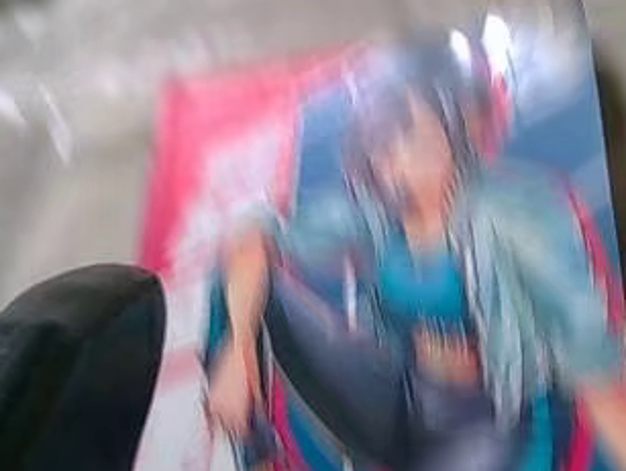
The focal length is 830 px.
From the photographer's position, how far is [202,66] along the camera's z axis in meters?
0.289

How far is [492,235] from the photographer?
21.2cm

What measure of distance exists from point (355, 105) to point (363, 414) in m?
0.098

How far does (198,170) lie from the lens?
0.260 metres

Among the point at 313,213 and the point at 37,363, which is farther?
the point at 313,213

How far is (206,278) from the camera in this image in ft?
0.786

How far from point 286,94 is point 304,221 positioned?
4.9 centimetres

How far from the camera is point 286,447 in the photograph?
20.6 centimetres

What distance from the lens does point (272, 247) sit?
23.6 cm

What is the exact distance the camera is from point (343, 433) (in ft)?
0.662

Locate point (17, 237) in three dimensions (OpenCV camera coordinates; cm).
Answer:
(-9.9, 0.1, 28.5)

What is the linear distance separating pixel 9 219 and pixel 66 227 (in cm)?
2.6

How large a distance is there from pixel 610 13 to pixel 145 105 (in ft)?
0.516

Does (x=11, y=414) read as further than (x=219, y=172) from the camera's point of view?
No

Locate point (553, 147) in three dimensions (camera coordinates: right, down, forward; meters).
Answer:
(0.065, -0.024, 0.217)

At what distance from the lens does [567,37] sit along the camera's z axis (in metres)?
0.232

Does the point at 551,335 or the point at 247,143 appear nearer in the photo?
the point at 551,335

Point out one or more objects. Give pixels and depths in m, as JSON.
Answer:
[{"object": "book", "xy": [406, 431], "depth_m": 0.197}]
